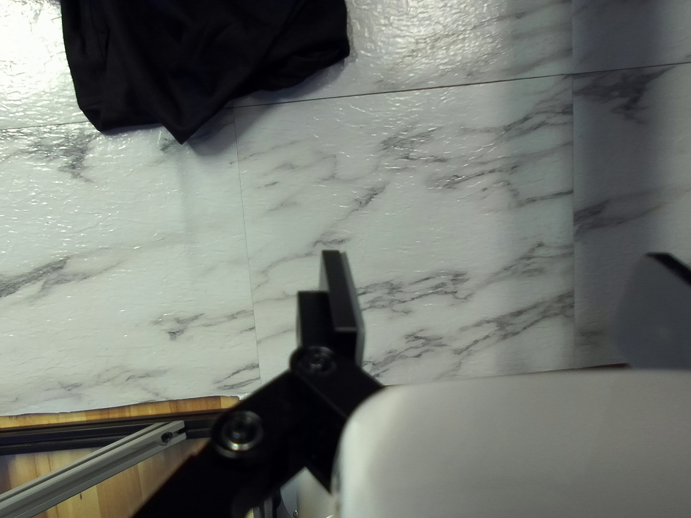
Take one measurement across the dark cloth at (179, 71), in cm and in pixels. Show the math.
Real size ~ 21.4 cm
Edges: (70, 71), (315, 71)
Apparent size = 315 - 70 = 245 px
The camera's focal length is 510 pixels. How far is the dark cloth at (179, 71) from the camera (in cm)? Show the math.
Depth = focal length * real size / apparent size = 510 * 21.4 / 245 = 44.5 cm
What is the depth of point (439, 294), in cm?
48.2
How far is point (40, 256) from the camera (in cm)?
47.4
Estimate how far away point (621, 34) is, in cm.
44.7
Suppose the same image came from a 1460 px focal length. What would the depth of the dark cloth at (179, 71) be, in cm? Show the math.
Depth = focal length * real size / apparent size = 1460 * 21.4 / 245 = 127.5 cm
